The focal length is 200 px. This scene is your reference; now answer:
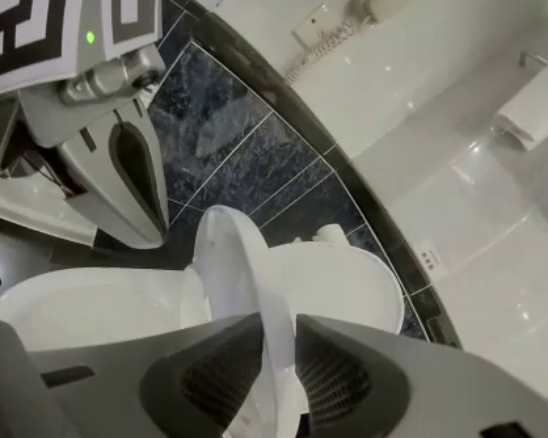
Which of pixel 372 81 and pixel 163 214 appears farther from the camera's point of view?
pixel 372 81

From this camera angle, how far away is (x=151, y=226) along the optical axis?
13.5 centimetres

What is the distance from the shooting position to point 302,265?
418 millimetres

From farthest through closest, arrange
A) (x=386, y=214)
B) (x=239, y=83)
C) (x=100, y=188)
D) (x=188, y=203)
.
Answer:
(x=188, y=203) > (x=386, y=214) > (x=239, y=83) > (x=100, y=188)

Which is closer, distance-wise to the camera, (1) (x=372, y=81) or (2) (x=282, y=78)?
(2) (x=282, y=78)

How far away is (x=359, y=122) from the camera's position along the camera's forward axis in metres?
0.525

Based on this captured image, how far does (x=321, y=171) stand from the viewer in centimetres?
66.3

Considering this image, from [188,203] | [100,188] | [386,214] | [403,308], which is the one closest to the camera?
[100,188]

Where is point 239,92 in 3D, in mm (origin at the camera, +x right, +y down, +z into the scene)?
(-77, -275, 384)

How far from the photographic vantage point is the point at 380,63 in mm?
381

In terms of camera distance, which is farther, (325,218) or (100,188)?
(325,218)

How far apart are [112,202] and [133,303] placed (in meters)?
0.423

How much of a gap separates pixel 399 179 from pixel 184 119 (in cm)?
59.7

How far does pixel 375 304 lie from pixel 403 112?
0.586 m

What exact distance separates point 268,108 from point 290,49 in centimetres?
14.1

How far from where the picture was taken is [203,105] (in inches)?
15.26

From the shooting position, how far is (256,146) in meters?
0.514

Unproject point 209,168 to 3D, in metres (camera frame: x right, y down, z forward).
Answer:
(-0.182, -0.141, 0.533)

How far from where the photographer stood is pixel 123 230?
11.5 centimetres

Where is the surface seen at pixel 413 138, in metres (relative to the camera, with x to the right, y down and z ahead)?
(0.434, -0.252, 0.512)

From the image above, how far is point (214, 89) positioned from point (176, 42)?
121mm

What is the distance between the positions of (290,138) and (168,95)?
320mm

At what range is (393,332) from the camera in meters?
0.281
